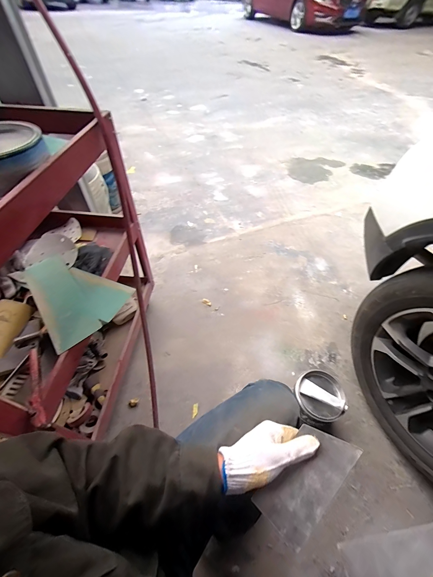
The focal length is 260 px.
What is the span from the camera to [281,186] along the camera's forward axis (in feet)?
5.895

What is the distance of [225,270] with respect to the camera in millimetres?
1303

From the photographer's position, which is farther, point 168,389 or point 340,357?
point 340,357

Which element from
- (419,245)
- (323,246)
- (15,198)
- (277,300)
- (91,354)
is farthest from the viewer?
(323,246)

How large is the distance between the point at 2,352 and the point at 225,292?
33.29 inches

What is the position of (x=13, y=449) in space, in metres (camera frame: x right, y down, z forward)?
(-0.223, 0.177, 0.281)

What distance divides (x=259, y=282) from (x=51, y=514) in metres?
1.115

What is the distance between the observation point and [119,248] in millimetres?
740

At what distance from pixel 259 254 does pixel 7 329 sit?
1.098 meters

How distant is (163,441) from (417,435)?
0.786 metres

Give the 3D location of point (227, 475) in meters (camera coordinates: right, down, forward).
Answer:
(0.014, 0.238, 0.326)

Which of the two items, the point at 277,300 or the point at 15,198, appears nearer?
the point at 15,198

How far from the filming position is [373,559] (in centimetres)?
28.8

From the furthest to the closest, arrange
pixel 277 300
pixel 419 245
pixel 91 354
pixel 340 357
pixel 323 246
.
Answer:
pixel 323 246
pixel 277 300
pixel 340 357
pixel 91 354
pixel 419 245

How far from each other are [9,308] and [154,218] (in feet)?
3.486

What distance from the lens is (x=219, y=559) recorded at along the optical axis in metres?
0.630

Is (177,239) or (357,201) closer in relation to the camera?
(177,239)

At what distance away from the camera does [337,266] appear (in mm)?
1326

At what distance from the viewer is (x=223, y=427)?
18.01 inches

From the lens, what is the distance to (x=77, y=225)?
81.9cm

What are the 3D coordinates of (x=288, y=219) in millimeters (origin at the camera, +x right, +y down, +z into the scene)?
(441, -423, 1566)

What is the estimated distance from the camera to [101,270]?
72.6 centimetres

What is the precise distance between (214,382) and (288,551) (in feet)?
1.554
